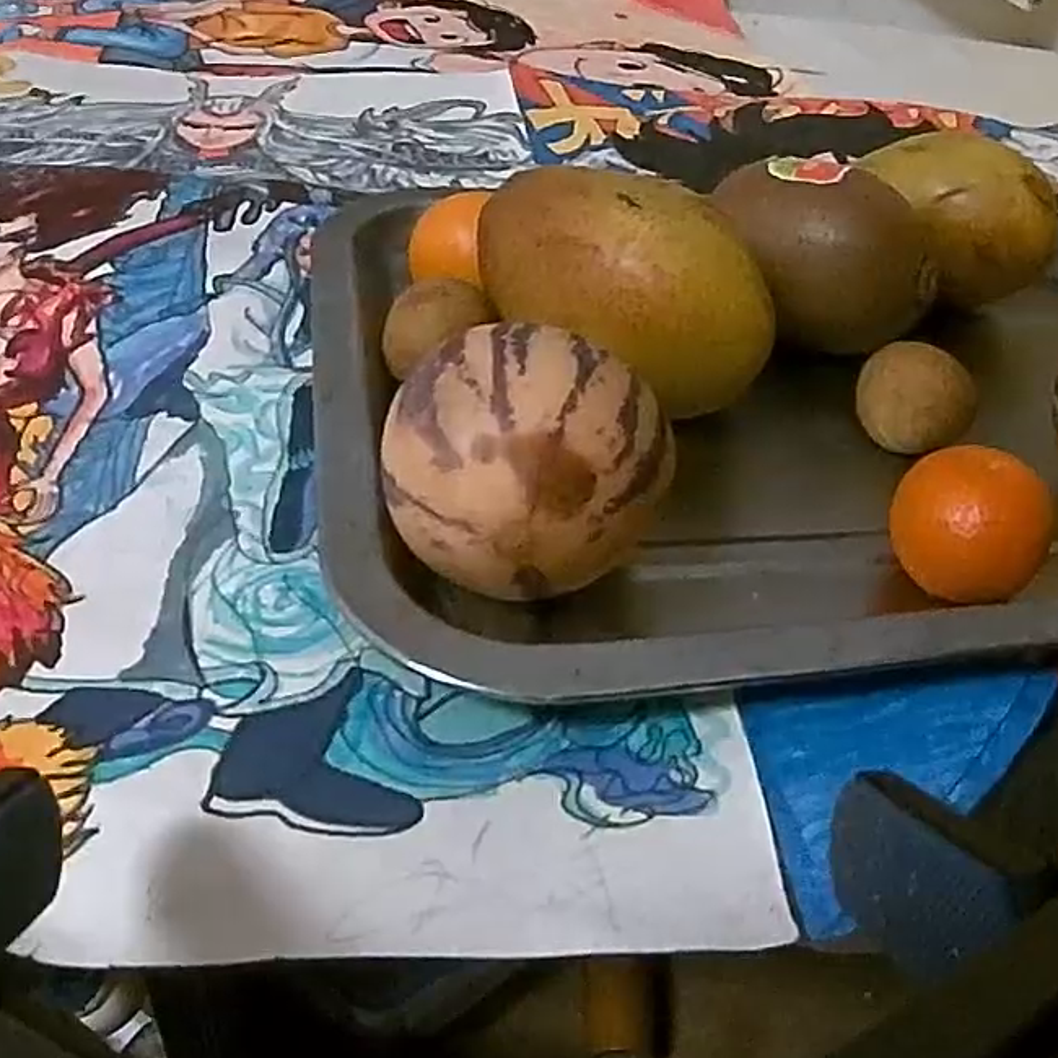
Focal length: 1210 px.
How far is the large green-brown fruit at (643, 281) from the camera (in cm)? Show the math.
Real size ≈ 7.1 cm
Endpoints: (493, 195), (767, 353)
Size in pixels = √((767 − 493)² + (353 − 195)²) = 316 px
Depth = focal length × real size / size in pixels = 1210 × 7.1 / 316 = 27.2 cm
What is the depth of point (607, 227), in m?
0.25
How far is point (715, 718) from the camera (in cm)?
20.3
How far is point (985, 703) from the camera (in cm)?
20.5
